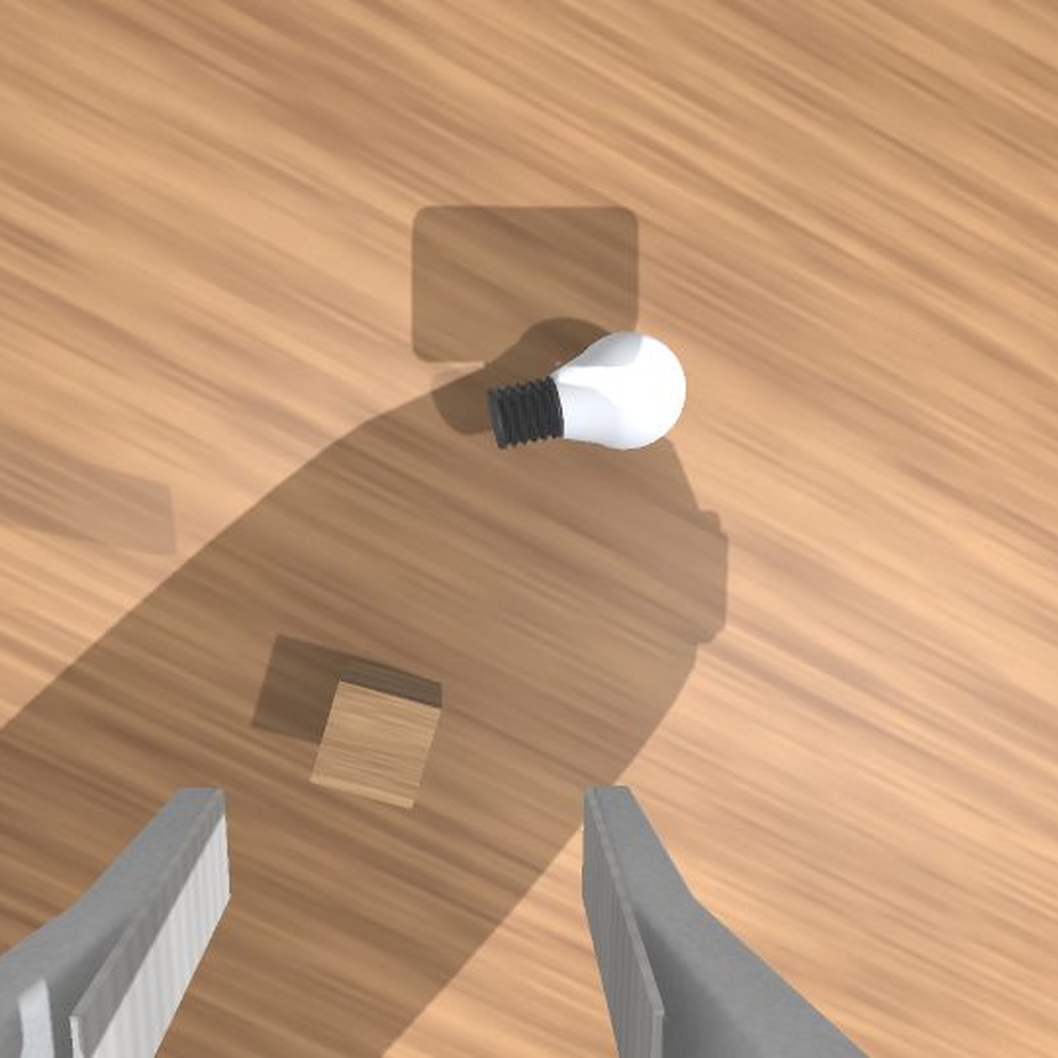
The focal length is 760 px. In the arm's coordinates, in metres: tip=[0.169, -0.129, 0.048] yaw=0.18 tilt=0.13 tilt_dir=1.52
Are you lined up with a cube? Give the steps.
Cube: at (379, 733)
Where the gripper would land: (426, 654)
Gap right in the picture ~ -0.012 m
Gap up in the picture ~ -0.015 m
Picture right, in the arm's axes = (cos(yaw), sin(yaw)) = (cos(0.18), sin(0.18)) = (0.984, 0.179)
Picture up, in the arm's axes = (-sin(yaw), cos(yaw)) = (-0.179, 0.984)
Move = gap right * picture right + gap up * picture up = -0.012 * (0.984, 0.179) + (-0.015) * (-0.179, 0.984) = (-0.009, -0.017) m
Target = tip + move = (0.169, -0.129) + (-0.009, -0.017) = (0.160, -0.146) m
Distance to move = sqrt((-0.009)**2 + (-0.017)**2) = 0.019 m
Lined up (within 0.02 m)? 0.019 < 0.02, so yes
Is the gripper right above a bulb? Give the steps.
Bulb: at (596, 396)
Where the gripper would land: (426, 654)
Gap right in the picture ~ 0.043 m
Gap up in the picture ~ 0.070 m
Picture right, in the arm's axes = (cos(yaw), sin(yaw)) = (cos(0.18), sin(0.18)) = (0.984, 0.179)
Picture up, in the arm's axes = (-sin(yaw), cos(yaw)) = (-0.179, 0.984)
Move = gap right * picture right + gap up * picture up = 0.043 * (0.984, 0.179) + 0.070 * (-0.179, 0.984) = (0.030, 0.077) m
Target = tip + move = (0.169, -0.129) + (0.030, 0.077) = (0.199, -0.052) m
Distance to move = sqrt(0.030**2 + 0.077**2) = 0.083 m
Lined up (within 0.02 m)? 0.083 >= 0.02, so no
